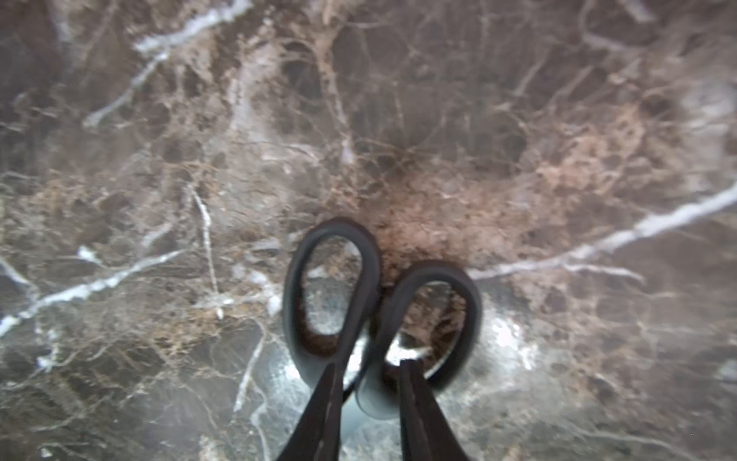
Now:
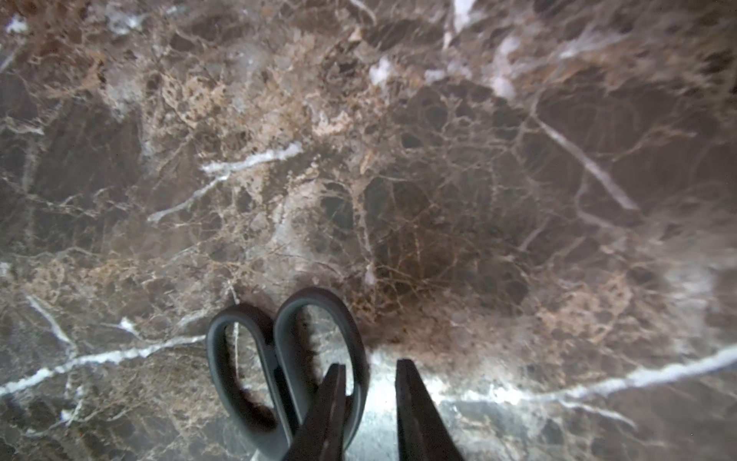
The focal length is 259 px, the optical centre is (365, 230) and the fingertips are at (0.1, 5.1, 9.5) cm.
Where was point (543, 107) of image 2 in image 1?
out of view
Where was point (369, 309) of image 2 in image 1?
[351, 193]
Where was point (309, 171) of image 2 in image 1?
[263, 30]
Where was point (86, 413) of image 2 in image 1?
[65, 357]
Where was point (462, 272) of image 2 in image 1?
[452, 132]
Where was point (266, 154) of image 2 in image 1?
[208, 16]
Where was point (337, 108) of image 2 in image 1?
out of view
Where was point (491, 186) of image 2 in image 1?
[480, 17]
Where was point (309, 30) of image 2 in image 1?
out of view
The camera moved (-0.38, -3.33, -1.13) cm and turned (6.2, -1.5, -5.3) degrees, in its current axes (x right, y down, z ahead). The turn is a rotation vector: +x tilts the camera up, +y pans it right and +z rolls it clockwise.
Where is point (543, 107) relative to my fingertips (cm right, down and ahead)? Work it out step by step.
In image 1: out of view, so can't triangulate
Depth by eye ≈ 9.0 cm
Right of the camera ≈ 6.2 cm
Down from the camera ≈ -4.0 cm
Offset = (right, down, depth) - fingertips = (6.2, -4.0, 9.0) - (0.1, 5.1, 9.5) = (6.1, -9.1, -0.5) cm
Would closing now pinch that exact spot? no
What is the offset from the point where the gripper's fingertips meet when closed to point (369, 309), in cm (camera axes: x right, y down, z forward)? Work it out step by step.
In image 1: (351, 193)
Lens distortion: small, but non-square pixels can throw off triangulation
Depth by eye ≈ 10.8 cm
Right of the camera ≈ 0.2 cm
Down from the camera ≈ 3.1 cm
Offset = (right, down, depth) - fingertips = (0.2, 3.1, 10.8) - (0.1, 5.1, 9.5) = (0.1, -2.0, 1.3) cm
Would closing now pinch that exact spot? no
